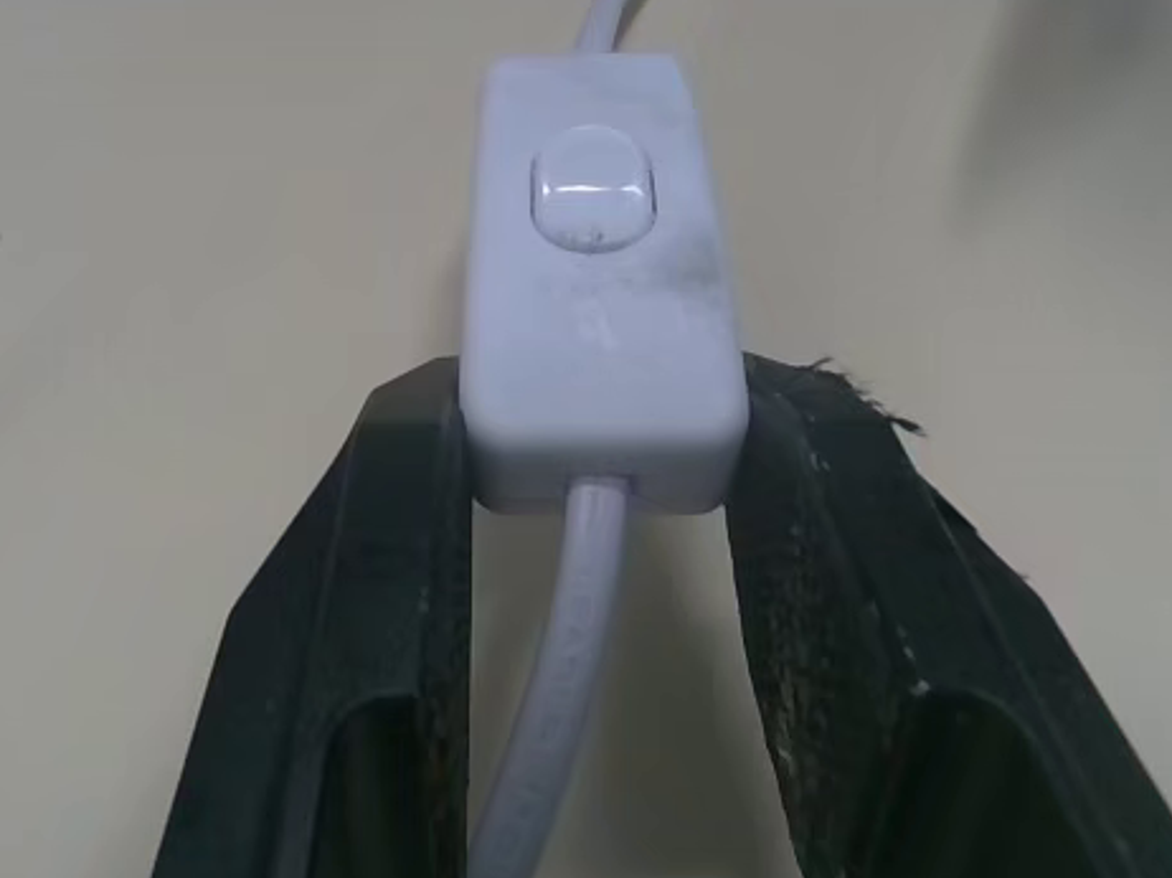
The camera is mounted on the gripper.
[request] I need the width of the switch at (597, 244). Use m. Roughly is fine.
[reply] It measures about 0.01 m.
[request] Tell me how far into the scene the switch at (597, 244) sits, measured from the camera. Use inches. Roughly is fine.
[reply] Close to 4 in.
